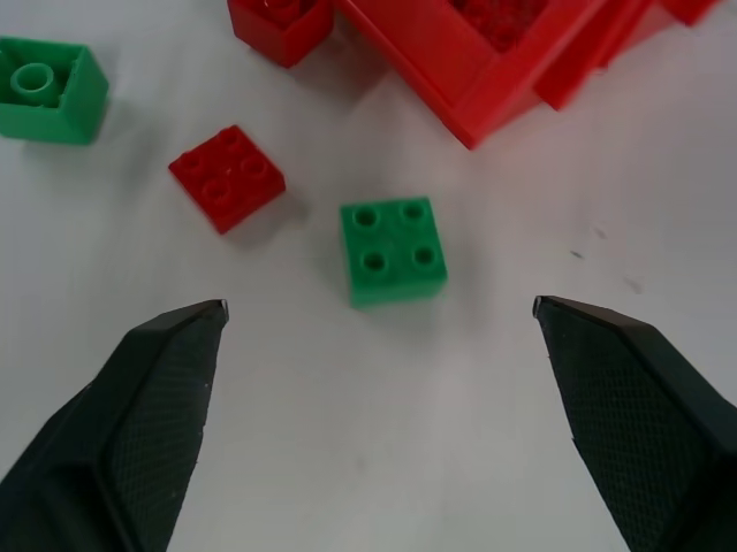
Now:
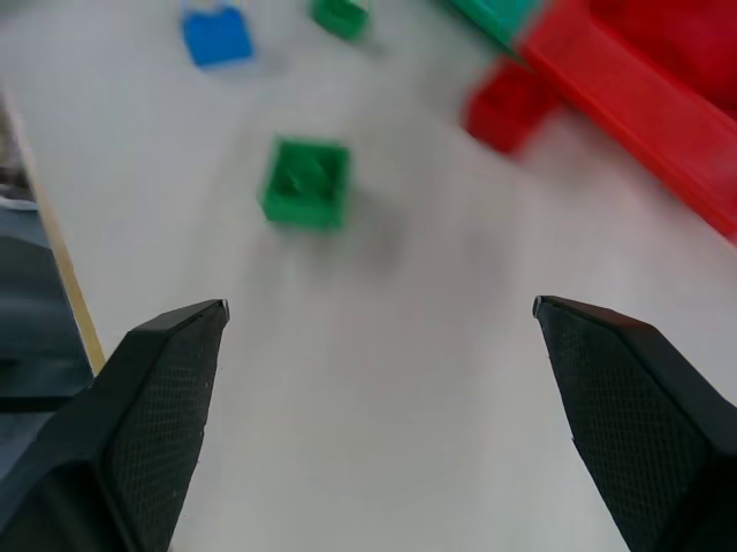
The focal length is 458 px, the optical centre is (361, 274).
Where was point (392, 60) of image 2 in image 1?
out of view
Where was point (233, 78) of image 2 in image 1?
out of view
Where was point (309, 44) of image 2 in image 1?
out of view
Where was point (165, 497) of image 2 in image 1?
on the gripper
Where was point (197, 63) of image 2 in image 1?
out of view
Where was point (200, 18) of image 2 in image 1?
out of view
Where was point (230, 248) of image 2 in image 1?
out of view
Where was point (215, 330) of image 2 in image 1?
on the gripper
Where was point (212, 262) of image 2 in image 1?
out of view
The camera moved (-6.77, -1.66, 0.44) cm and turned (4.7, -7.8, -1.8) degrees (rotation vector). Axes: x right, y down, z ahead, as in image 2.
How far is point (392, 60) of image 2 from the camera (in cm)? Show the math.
Match in image 1: out of view, so can't triangulate
Depth ≈ 24.7 cm
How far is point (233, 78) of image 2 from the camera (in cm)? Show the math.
Match in image 1: out of view, so can't triangulate
Depth ≈ 24.3 cm
